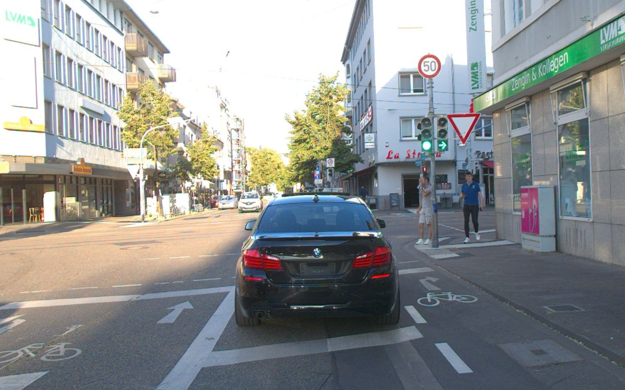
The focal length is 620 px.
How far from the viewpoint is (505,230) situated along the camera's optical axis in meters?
16.0

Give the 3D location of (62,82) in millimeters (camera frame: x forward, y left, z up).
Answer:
(37628, 15080, 6492)

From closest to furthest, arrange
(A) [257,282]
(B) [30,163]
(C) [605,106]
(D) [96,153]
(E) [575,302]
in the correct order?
(A) [257,282]
(E) [575,302]
(C) [605,106]
(B) [30,163]
(D) [96,153]

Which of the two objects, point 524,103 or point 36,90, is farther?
point 36,90

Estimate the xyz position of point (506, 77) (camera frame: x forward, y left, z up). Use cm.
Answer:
(1551, -493, 283)

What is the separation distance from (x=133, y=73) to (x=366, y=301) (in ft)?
160

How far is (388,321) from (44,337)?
3741 millimetres

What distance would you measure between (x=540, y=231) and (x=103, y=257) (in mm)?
10150

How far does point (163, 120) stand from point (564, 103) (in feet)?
110

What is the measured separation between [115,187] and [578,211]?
143 feet

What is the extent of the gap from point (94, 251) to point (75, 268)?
3.63m

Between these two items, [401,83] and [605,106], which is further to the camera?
[401,83]

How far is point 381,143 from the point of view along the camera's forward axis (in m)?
44.3

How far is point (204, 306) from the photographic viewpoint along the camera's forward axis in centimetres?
839

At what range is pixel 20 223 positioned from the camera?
112 ft

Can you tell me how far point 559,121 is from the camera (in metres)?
12.4

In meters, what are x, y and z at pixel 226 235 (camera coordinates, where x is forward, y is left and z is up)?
(21.87, 3.05, -1.35)

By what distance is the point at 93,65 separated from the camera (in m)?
43.2

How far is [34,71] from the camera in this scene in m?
33.7

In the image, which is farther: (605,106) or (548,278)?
(605,106)

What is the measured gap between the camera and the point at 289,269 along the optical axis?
603cm

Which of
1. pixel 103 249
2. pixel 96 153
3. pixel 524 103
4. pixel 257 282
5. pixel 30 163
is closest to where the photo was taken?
pixel 257 282

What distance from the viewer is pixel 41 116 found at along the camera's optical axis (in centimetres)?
3414
